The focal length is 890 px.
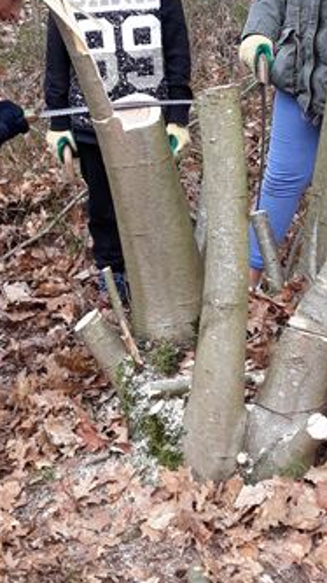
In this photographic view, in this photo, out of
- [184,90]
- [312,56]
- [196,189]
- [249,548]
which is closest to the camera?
[249,548]

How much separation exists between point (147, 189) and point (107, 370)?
0.76 meters

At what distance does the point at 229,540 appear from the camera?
2.79 metres

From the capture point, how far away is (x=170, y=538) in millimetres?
2845

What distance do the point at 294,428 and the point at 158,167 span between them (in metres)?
0.96

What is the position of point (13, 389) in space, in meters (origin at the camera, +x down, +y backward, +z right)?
(0.41, -3.83, -0.64)

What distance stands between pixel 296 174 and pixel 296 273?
0.45 meters

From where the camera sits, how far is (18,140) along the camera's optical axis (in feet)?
18.8

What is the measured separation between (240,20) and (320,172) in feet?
14.3

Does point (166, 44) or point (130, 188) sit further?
point (166, 44)

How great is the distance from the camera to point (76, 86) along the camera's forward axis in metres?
3.95

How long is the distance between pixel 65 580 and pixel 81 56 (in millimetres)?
1620

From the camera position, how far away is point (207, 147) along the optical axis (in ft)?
9.02

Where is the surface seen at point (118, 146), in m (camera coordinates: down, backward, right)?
(-0.47, -2.84, -0.15)

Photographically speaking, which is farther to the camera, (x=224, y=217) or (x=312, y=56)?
(x=312, y=56)

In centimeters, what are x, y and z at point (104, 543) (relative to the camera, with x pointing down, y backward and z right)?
(80, -289, -19)

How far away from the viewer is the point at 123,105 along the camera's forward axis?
2838 millimetres

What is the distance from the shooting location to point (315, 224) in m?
3.24

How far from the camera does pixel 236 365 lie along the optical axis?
2.86 m

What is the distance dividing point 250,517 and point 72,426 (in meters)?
0.83

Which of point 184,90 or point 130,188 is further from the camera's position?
point 184,90

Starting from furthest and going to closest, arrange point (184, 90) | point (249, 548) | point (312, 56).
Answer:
point (184, 90) → point (312, 56) → point (249, 548)

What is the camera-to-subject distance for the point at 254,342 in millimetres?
3470
